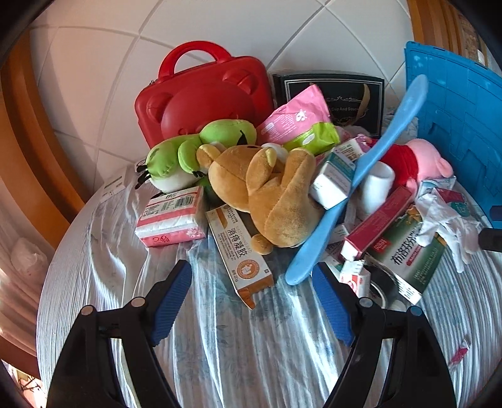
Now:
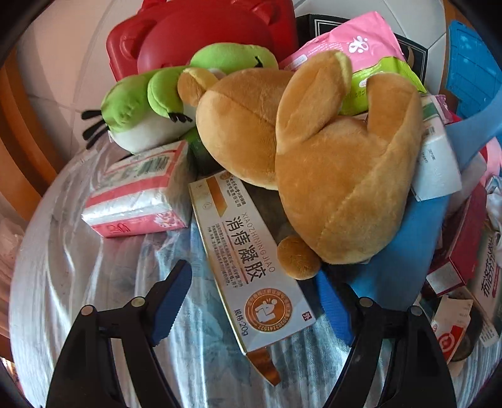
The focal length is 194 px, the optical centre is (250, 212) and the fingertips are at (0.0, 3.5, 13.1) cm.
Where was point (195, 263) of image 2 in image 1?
[211, 254]
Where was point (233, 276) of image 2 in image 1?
[231, 255]
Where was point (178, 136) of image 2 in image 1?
[195, 181]
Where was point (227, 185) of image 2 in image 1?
[228, 212]
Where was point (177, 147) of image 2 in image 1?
[197, 190]
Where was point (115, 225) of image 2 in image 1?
[160, 237]
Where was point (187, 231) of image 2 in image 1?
[205, 239]
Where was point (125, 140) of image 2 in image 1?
[161, 184]
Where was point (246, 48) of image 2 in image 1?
[234, 124]
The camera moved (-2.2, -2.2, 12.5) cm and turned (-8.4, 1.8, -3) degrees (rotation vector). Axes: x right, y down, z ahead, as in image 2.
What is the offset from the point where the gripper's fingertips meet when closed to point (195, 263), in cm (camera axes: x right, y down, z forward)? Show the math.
Match in image 1: (211, 254)
Lens distortion: small
Corrected for the turn = (211, 254) rotated by (8.4, -1.8, 3) degrees = (204, 223)
Shift in y = 223 - 263 = -40 px
Pixels from centre = 223 - 212 = 11 px
Depth = (focal length * move down - pixels from centre * move ahead) / shift = (194 * (-2.2) - 11 * 12.5) / (-40) = (-426.8 - 137.5) / (-40) = -564.3 / (-40) = 14.1 cm
Right of the camera ~ -4.2 cm
Down from the camera ~ 3.9 cm
Offset = (right, down, depth) - fingertips = (-4.2, 3.9, 14.1) - (0.0, 3.5, 13.1) = (-4.2, 0.4, 1.0) cm
If I closed now, would that point be between the fingertips? maybe
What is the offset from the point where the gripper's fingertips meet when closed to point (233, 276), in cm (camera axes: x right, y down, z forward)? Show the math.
Match in image 1: (231, 255)
Lens distortion: small
Corrected for the turn = (231, 255) rotated by (8.4, -1.8, 3) degrees = (224, 225)
Shift in y = 225 - 276 = -51 px
Pixels from centre = 225 - 212 = 13 px
Depth = (focal length * move down - pixels from centre * move ahead) / shift = (194 * (-2.2) - 13 * 12.5) / (-51) = (-426.8 - 162.5) / (-51) = -589.3 / (-51) = 11.6 cm
Right of the camera ~ -1.0 cm
Down from the camera ~ 4.0 cm
Offset = (right, down, depth) - fingertips = (-1.0, 4.0, 11.6) - (0.0, 3.5, 13.1) = (-1.0, 0.5, -1.5) cm
If I closed now, would that point be between the fingertips? yes
